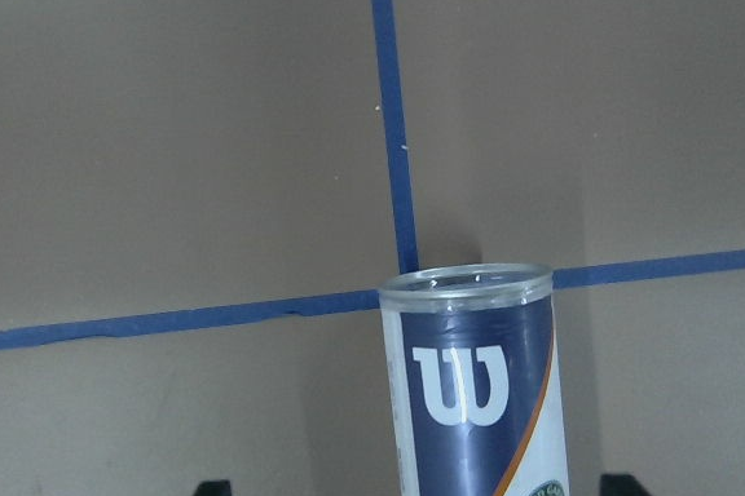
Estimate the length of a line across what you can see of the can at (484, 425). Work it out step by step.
Real span ≈ 6.6 cm
Edges: (396, 433), (561, 419)
Apparent span = √((561 - 396)² + (433 - 419)²) = 166 px
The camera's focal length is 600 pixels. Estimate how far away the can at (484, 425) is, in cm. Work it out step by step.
Distance from the camera = focal length · real span / apparent span = 600 · 6.6 / 166 = 23.9 cm
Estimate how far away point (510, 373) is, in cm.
22.4
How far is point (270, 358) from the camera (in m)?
0.295
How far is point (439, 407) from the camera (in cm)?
23.3
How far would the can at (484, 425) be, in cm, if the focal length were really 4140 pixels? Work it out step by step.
Distance from the camera = focal length · real span / apparent span = 4140 · 6.6 / 166 = 164.6 cm
